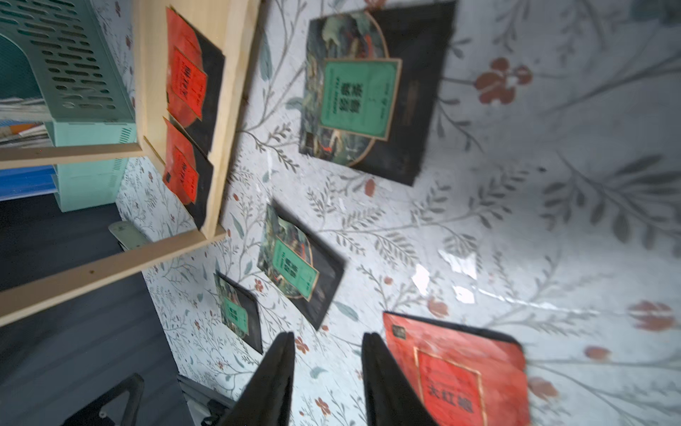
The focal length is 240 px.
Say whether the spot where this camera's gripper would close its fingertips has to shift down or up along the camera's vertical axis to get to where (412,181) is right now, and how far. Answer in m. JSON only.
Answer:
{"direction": "up", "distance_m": 0.065}

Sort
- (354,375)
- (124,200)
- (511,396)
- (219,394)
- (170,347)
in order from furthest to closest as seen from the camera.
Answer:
(170,347) > (124,200) > (219,394) > (354,375) > (511,396)

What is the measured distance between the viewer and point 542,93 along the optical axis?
9.7 cm

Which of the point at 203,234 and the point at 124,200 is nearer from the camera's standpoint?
the point at 203,234

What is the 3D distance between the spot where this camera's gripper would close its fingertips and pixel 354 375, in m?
0.14

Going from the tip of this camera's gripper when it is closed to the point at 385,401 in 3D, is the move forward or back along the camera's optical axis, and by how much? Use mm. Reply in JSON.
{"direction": "back", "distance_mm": 26}

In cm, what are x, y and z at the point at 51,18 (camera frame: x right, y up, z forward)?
(-38.6, 24.6, 33.0)

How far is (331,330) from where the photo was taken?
210 mm

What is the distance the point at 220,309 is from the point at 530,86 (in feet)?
1.28

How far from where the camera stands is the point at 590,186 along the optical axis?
0.313 feet

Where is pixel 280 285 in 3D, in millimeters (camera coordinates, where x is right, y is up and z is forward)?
(-49, -71, 236)

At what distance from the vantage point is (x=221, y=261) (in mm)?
310

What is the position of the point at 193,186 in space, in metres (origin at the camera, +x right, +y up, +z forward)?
(-0.139, 0.021, 0.244)

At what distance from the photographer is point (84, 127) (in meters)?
0.32

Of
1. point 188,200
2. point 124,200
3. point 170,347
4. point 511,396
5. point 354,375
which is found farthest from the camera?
point 170,347

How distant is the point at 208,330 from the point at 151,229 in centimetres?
21.5

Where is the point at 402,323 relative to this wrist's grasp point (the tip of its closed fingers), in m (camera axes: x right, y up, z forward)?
(0.049, -0.022, 0.068)

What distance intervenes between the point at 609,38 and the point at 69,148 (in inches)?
17.11

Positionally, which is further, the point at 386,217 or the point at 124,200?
the point at 124,200

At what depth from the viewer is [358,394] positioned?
20.7 cm

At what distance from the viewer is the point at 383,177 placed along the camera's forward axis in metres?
0.14

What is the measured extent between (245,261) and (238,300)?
0.177 feet

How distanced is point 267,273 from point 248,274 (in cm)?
4.1

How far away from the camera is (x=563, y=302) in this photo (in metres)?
0.11

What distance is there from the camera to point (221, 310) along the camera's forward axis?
0.34 m

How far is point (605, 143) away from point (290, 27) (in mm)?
176

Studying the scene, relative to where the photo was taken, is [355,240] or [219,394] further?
[219,394]
